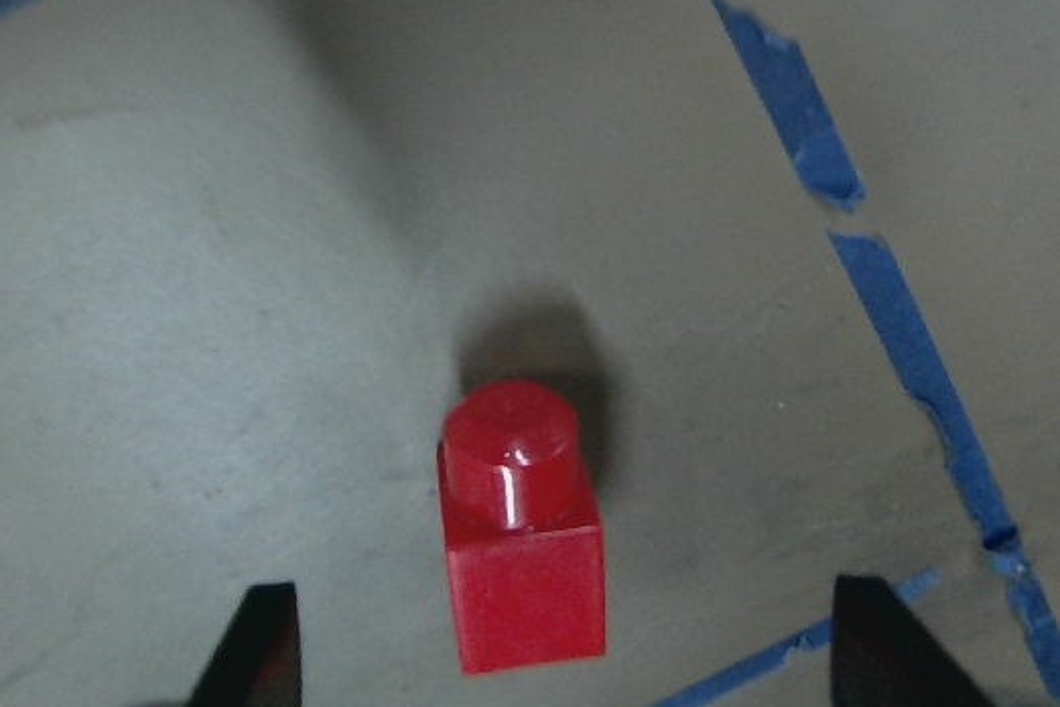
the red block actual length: 6.0 centimeters
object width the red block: 3.0 centimeters
